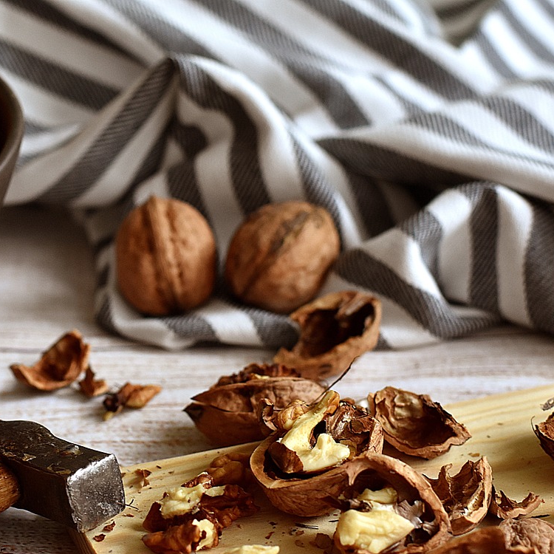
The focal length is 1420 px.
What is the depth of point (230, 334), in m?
0.528
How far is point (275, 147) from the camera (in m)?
0.566
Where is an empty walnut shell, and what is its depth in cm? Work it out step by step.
Position in the image: (245, 407)
Opposite edges: (194, 424), (320, 383)
Size in the image = sqrt((320 - 194)^2 + (424 - 383)^2) = 133 px
Physical size: about 4.3 cm
Depth = focal length * physical size / size in the image = 1420 * 4.3 / 133 = 45.9 cm
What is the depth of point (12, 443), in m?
0.425
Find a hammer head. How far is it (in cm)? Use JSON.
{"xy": [29, 460], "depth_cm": 41.5}
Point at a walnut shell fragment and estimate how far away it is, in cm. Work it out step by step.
Position in the image: (313, 453)
Opposite edges: (269, 499), (360, 407)
Size in the image = sqrt((360 - 269)^2 + (499 - 407)^2) = 129 px
Physical size: about 3.8 cm
Depth = focal length * physical size / size in the image = 1420 * 3.8 / 129 = 41.8 cm
